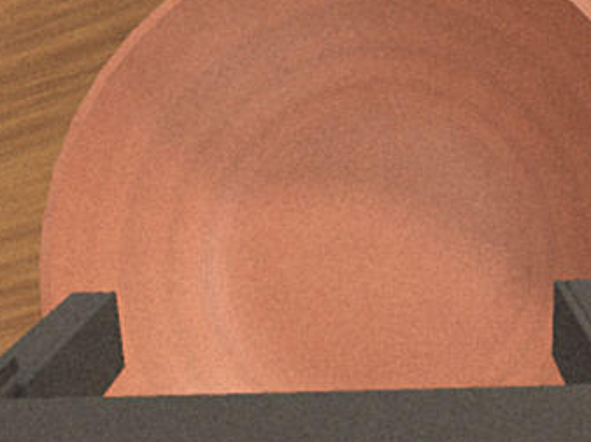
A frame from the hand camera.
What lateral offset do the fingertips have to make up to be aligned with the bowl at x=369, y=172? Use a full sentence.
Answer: To line the gripper up with the bowl, it needs to move 3mm to the right.
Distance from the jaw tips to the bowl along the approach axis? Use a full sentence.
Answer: The along-axis distance from the fingertips to the bowl works out to 97mm.
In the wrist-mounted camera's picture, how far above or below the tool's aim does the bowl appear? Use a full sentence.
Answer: Seen from the wrist camera, the bowl sits off the gripper axis vertically, at 5mm up.
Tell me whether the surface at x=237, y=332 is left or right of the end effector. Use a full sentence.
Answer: To reach the surface at x=237, y=332, the hand has to go left.
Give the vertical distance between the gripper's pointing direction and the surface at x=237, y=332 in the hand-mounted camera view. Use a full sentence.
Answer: The up/down offset of the surface at x=237, y=332 from the tool axis, in the gripper frame, is 37mm down.
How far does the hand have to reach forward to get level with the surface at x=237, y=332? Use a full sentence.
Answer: The forward offset of the surface at x=237, y=332 from the gripper's fingertips along the gripper's axis is 86mm.
